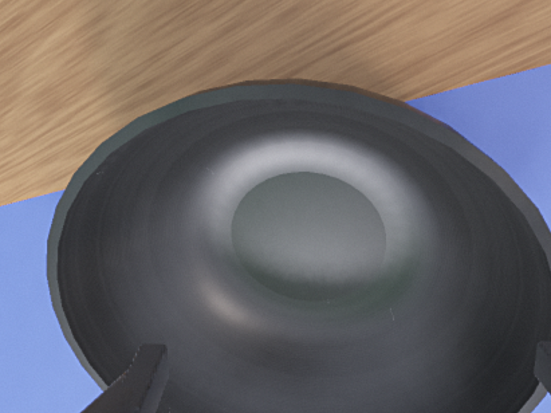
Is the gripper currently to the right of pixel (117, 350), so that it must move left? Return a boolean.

True

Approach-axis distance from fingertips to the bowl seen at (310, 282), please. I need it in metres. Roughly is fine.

Roughly 0.06m

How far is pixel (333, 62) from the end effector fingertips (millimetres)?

Roughly 80mm

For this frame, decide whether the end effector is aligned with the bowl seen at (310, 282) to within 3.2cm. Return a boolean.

True

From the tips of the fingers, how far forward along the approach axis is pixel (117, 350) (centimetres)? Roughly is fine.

Roughly 4cm

